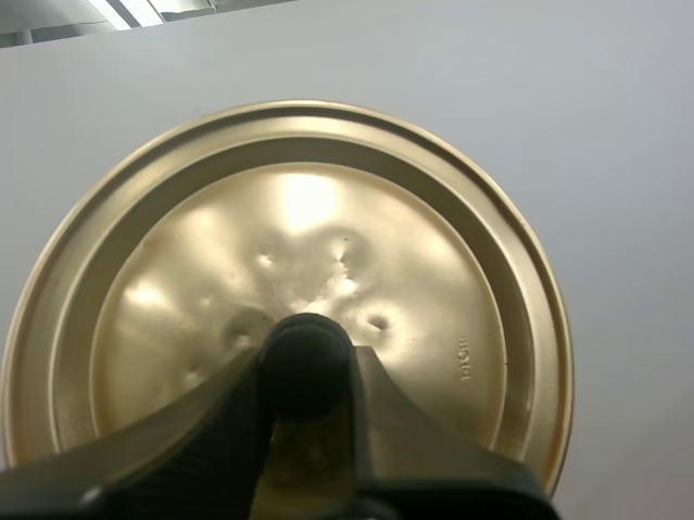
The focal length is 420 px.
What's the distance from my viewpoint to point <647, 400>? ~419 millimeters
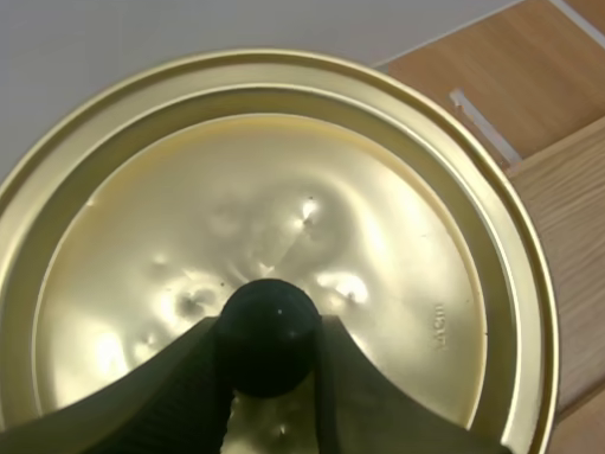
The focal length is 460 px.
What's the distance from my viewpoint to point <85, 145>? ~147 millimeters
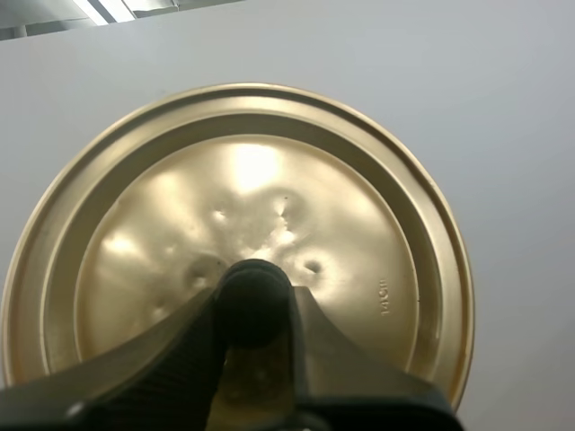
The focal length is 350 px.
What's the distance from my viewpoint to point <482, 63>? ~418 millimeters
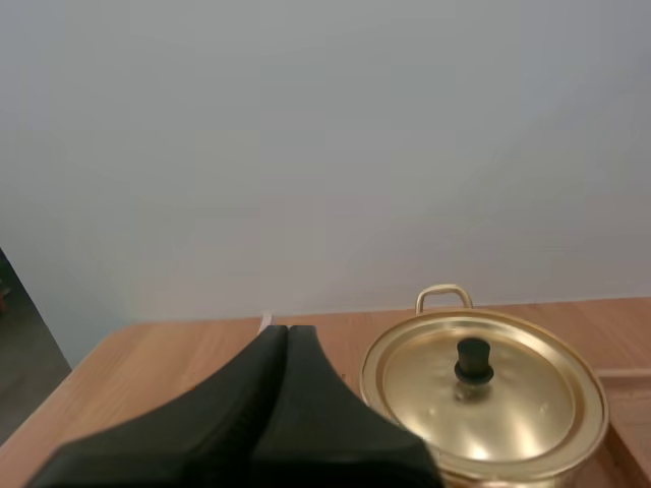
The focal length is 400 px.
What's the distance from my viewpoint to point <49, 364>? ~1774 millimeters
